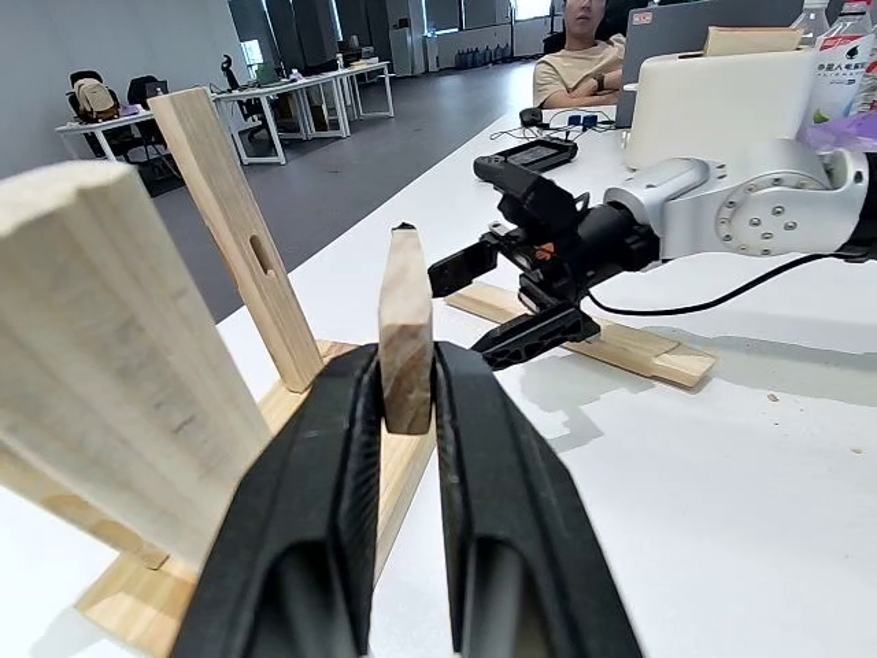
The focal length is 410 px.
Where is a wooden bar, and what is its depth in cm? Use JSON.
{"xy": [189, 124], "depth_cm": 23.0}
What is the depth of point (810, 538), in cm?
22.0
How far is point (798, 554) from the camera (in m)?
0.215
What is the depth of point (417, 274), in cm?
10.2
